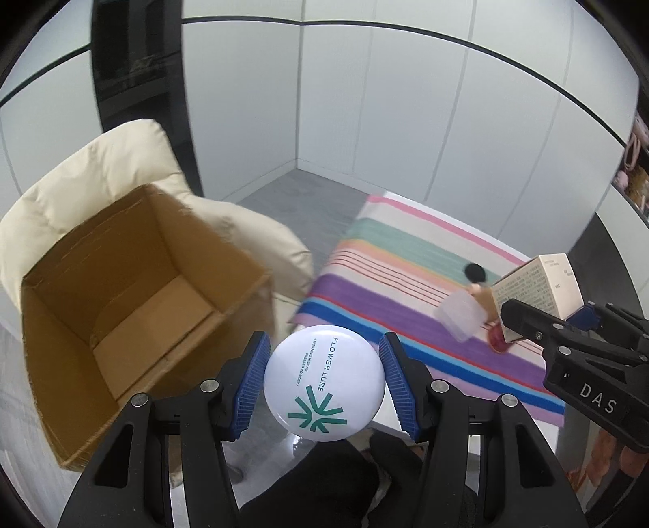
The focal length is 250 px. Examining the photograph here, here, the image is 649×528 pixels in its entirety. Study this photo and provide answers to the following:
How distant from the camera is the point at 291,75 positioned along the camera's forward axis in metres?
1.09

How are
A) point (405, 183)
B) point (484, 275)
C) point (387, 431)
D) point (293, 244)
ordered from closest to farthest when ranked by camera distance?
point (387, 431), point (293, 244), point (484, 275), point (405, 183)

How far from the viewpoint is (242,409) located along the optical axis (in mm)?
73

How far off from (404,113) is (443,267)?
0.97 metres

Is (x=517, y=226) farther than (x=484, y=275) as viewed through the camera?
Yes

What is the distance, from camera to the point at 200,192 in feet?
3.51

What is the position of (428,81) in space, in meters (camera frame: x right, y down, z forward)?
(0.493, -0.902, 0.826)

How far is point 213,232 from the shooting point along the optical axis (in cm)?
23.7

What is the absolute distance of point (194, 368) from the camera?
0.17 metres

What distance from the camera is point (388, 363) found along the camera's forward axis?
0.337 ft

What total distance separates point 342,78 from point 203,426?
1.48 meters

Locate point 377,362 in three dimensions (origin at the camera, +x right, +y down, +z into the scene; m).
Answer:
(0.025, 0.040, 0.106)

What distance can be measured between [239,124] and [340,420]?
130.7 cm

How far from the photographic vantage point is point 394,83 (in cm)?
92.3

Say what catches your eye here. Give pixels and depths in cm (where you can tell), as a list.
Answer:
- cream padded armchair (94, 191)
- striped cloth (406, 260): 47.5 cm
- clear plastic container (460, 319)
- open brown cardboard box (121, 308): 36.1 cm

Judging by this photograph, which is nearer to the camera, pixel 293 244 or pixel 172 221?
pixel 172 221

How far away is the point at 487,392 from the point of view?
302 mm

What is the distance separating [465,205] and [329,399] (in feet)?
4.47
